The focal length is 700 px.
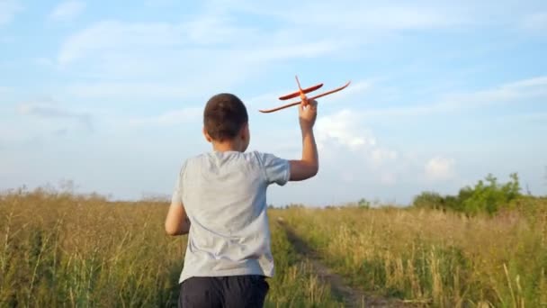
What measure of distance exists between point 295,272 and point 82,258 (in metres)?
5.45

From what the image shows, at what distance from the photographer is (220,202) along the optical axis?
3.29 m

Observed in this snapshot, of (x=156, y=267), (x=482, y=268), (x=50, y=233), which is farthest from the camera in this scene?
(x=482, y=268)

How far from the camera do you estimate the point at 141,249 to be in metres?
8.64

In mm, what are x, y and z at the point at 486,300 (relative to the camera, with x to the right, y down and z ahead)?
(2889, 1985, 9516)

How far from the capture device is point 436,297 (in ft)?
34.2

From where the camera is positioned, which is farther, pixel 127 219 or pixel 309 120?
pixel 127 219

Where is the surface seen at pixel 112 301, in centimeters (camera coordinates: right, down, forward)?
(-149, 136, 648)

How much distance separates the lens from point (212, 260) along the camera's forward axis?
3193 mm

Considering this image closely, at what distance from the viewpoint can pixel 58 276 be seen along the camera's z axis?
6.73 metres

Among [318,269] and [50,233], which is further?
[318,269]

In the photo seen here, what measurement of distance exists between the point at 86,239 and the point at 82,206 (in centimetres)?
243

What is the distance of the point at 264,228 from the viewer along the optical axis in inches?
129

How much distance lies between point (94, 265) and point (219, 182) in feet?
13.5

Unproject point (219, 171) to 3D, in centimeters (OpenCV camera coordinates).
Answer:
(-26, 8, 333)

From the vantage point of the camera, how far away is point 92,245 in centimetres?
694

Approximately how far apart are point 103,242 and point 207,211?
436cm

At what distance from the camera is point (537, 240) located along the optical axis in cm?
859

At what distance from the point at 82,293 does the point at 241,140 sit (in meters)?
3.39

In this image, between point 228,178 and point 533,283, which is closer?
point 228,178

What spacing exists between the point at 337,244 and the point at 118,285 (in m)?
12.2

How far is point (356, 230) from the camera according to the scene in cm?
1938

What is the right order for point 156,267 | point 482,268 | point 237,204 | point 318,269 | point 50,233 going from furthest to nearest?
point 318,269, point 482,268, point 156,267, point 50,233, point 237,204
